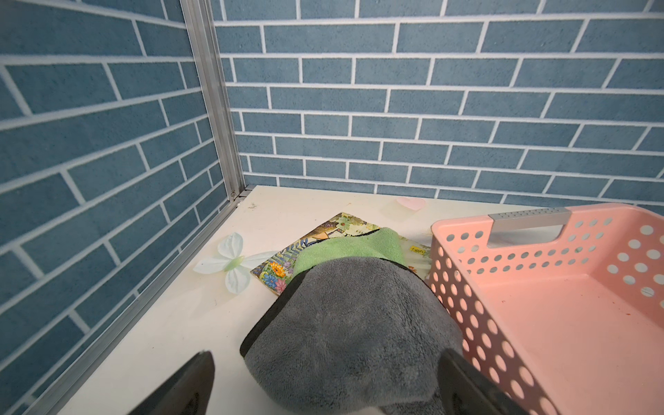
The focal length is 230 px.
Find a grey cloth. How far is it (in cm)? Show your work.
Pixel: (347, 352)
Edge pixels: (257, 335), (461, 335)
Apparent span = 461 − 257 = 204 px
True span ≈ 15.8 cm
Distance from the camera = focal length × true span ÷ apparent span = 230 × 15.8 ÷ 204 = 17.8 cm
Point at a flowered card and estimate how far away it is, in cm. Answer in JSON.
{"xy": [273, 271], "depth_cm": 29.2}
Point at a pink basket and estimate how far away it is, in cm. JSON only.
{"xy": [556, 307], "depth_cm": 24.8}
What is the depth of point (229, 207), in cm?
43.3
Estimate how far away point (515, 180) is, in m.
0.430
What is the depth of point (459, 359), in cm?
8.5
